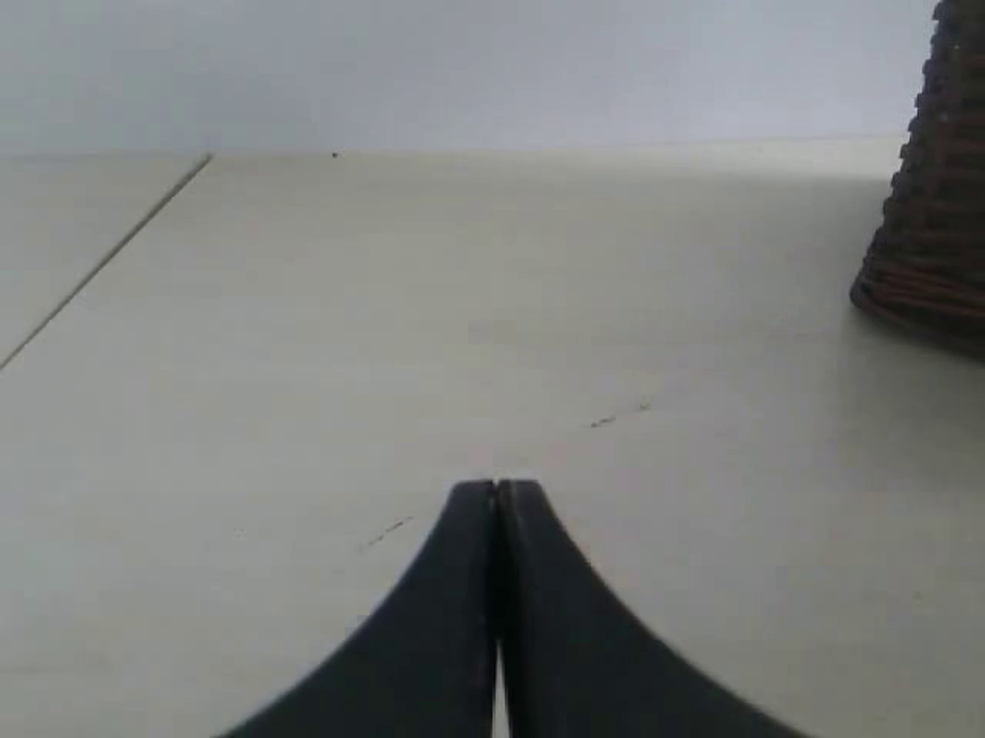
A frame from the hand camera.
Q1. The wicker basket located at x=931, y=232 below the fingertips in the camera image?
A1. no

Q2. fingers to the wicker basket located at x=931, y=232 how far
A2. roughly 36.9 centimeters

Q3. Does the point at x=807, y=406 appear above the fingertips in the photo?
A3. yes

